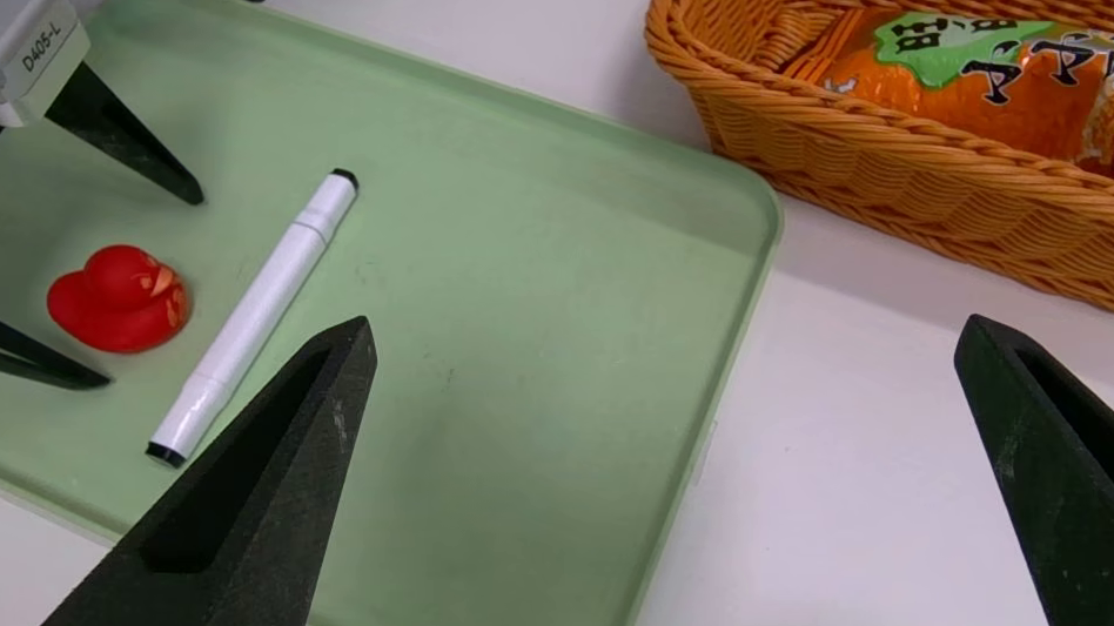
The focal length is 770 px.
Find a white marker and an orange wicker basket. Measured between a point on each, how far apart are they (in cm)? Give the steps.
White marker: pixel (228, 358), depth ~ 30.7 cm
Orange wicker basket: pixel (1100, 241), depth ~ 30.0 cm
Offset in the image plane ~ 35.2 cm
Depth offset = 30.7 - 30.0 = 0.7 cm
Total distance = sqrt(offset in the image plane**2 + depth offset**2) = sqrt(35.2**2 + 0.7**2) = 35.2 cm
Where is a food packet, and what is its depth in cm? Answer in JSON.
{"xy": [1068, 91], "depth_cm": 31.1}
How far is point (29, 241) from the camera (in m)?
0.347
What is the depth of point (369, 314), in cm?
33.6
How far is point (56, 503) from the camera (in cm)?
29.2
